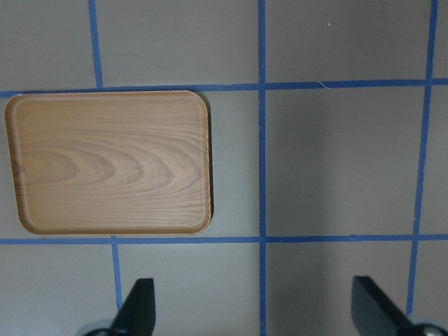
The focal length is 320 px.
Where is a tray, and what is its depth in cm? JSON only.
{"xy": [106, 162], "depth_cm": 50.7}
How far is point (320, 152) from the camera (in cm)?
49.6
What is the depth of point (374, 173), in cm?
50.0
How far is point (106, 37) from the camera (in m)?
0.47
